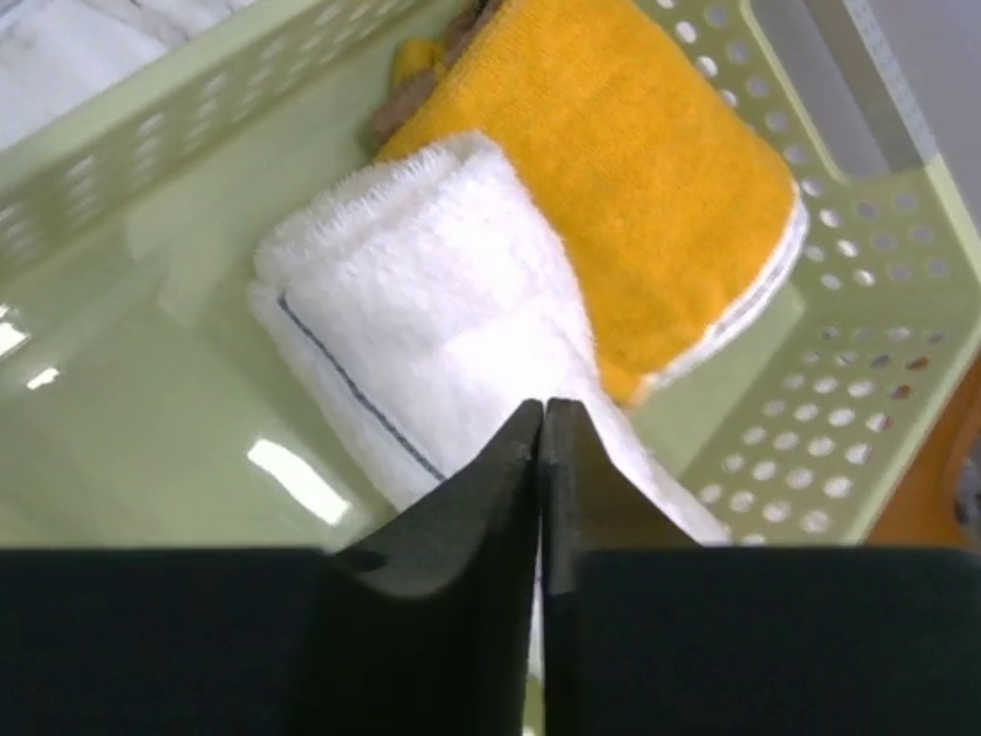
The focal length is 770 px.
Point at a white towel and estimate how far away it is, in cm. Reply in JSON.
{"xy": [416, 292], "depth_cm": 17.3}
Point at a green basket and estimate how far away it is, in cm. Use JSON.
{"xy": [64, 402], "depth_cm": 19.4}
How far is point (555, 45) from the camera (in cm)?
21.0
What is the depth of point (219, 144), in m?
0.212
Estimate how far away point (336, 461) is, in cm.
22.9
